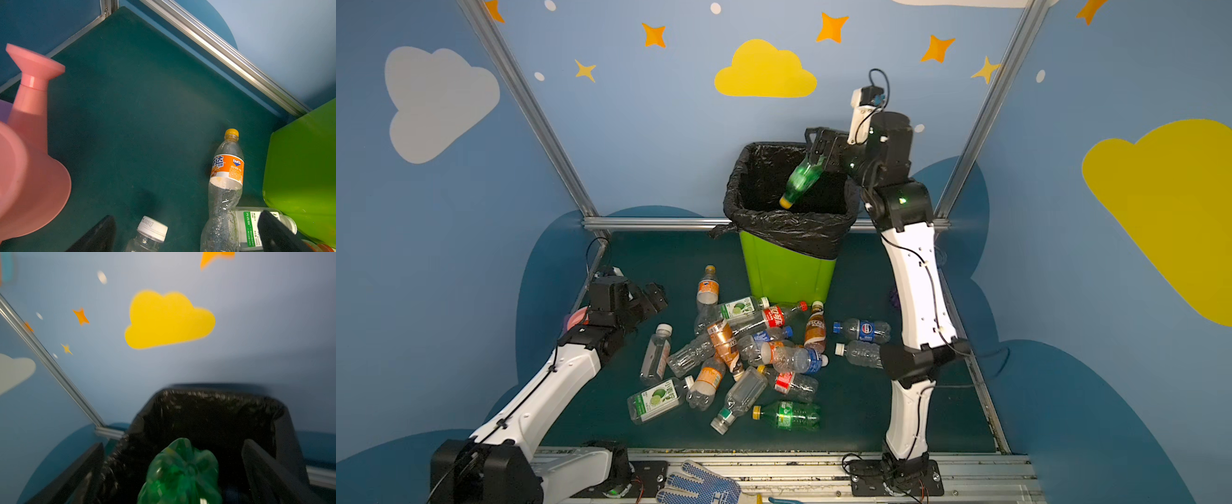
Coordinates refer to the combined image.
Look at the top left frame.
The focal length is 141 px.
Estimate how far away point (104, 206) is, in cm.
21.3
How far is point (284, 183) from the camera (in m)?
0.30
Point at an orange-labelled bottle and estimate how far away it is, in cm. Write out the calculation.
Location: (226, 170)
Edges: (208, 189), (242, 191)
Size in the image = √((242 - 208)² + (191 - 189)²) = 34 px
Actual size ≈ 6.0 cm
Depth = focal length × actual size / size in the image = 141 × 6.0 / 34 = 24.9 cm
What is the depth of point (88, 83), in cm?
26.7
